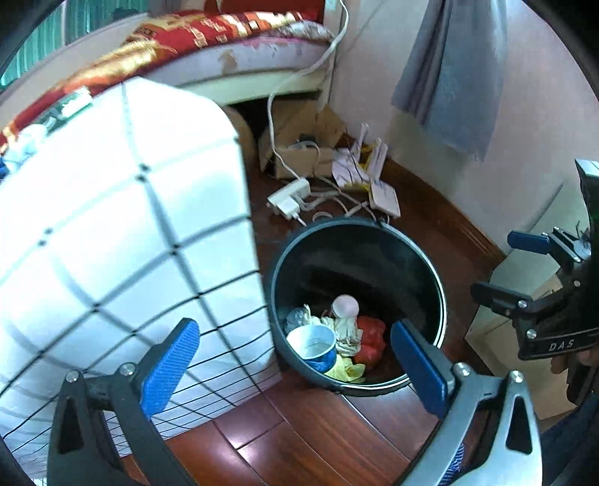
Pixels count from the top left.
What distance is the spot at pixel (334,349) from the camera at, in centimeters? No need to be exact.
33 cm
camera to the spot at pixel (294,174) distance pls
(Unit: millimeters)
685 mm
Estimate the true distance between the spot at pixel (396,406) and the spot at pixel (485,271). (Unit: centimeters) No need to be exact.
56 cm
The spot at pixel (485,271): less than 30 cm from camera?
no
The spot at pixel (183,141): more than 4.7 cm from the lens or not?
yes
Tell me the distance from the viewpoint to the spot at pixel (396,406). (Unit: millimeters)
371 mm
